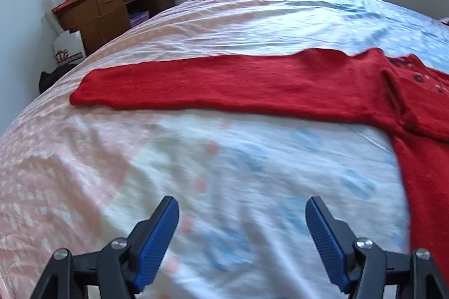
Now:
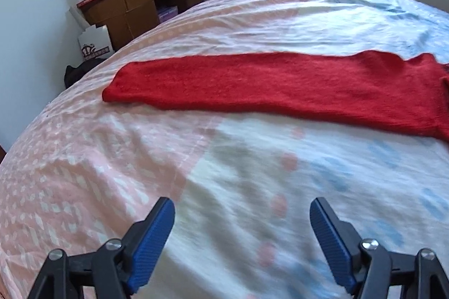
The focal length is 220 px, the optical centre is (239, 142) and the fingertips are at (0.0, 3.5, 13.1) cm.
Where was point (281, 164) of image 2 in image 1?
[204, 150]
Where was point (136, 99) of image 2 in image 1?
[97, 102]
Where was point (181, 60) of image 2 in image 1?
[137, 66]
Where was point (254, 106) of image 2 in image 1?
[191, 104]
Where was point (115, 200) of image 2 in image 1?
[75, 183]
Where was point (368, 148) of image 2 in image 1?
[290, 135]
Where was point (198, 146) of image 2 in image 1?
[141, 138]
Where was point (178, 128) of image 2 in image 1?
[128, 124]
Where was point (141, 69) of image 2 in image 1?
[103, 75]
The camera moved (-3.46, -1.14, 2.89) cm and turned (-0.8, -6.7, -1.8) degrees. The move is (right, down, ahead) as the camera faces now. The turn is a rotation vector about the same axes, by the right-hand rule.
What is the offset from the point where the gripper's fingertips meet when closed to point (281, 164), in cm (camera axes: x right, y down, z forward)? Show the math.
In image 1: (204, 150)
Lens distortion: small
Without the rotation = (204, 150) rotated by (0.8, 6.7, 1.8) degrees = (230, 146)
Shift in x = 230 - 281 = -51 px
Pixels from centre = 230 - 239 = -9 px
Depth = (focal length * move right - pixels from centre * move ahead) / shift = (220 * (-3.46) - (-9) * 2.89) / (-51) = (-761.2 - (-26.01)) / (-51) = -735.19 / (-51) = 14.4 cm
Right of the camera = (x - centre x) * depth / focal length = (281 - 239) * 14.4 / 220 = 2.7 cm
Down from the camera = (y - centre y) * depth / focal length = (164 - 142) * 14.4 / 220 = 1.4 cm
From the fingertips = (right, down, depth) - fingertips = (2.7, 1.4, 14.4) - (0.0, 3.5, 13.1) = (2.7, -2.1, 1.3) cm
Would closing now pinch that exact spot? no
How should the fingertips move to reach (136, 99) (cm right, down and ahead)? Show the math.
In image 1: (97, 102)
Lens distortion: too large to triangulate
Depth by eye ≈ 20.5 cm
Right of the camera ≈ -10.6 cm
Down from the camera ≈ -4.4 cm
From the fingertips = (right, down, depth) - fingertips = (-10.6, -4.4, 20.5) - (0.0, 3.5, 13.1) = (-10.6, -7.9, 7.4) cm
Would closing now pinch that exact spot? no
